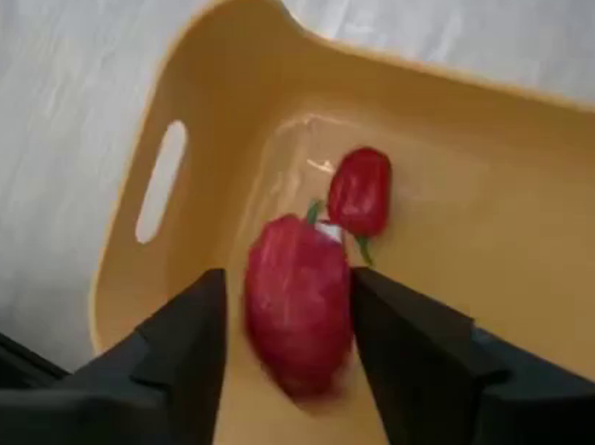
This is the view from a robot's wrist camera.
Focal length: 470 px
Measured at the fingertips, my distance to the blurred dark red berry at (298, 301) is 0.4 cm.
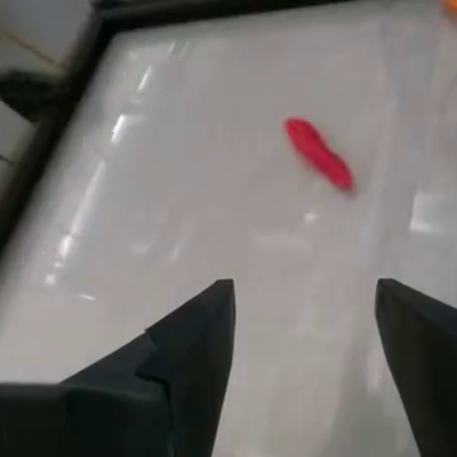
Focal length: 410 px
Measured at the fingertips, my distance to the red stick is 12.6 cm.
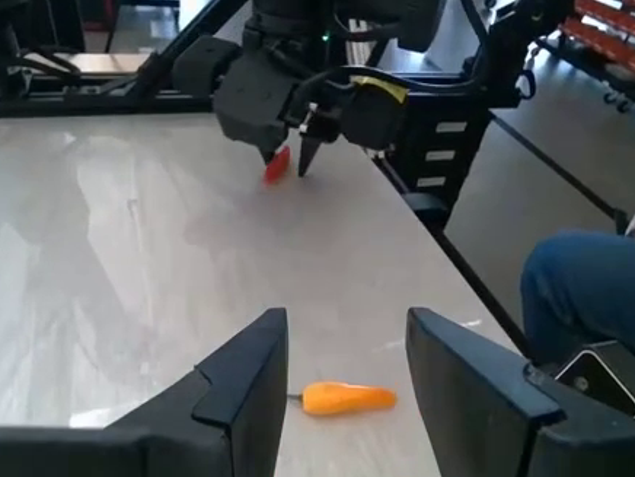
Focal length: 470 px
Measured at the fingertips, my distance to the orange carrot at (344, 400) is 16.4 cm.
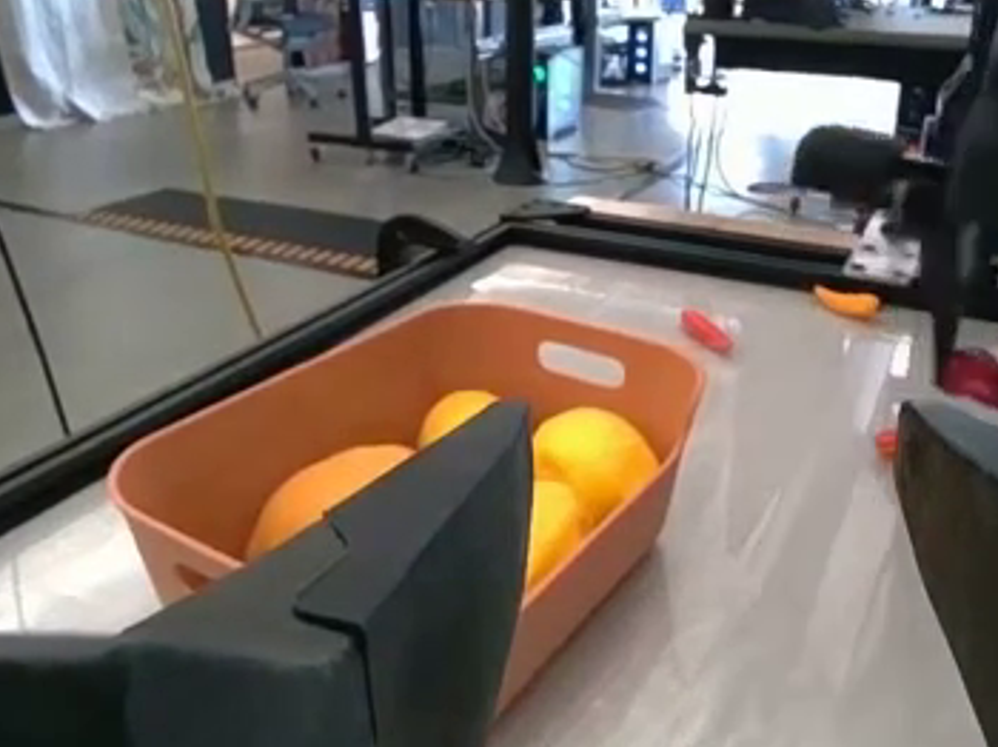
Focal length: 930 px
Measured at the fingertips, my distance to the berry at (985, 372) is 32.4 cm.
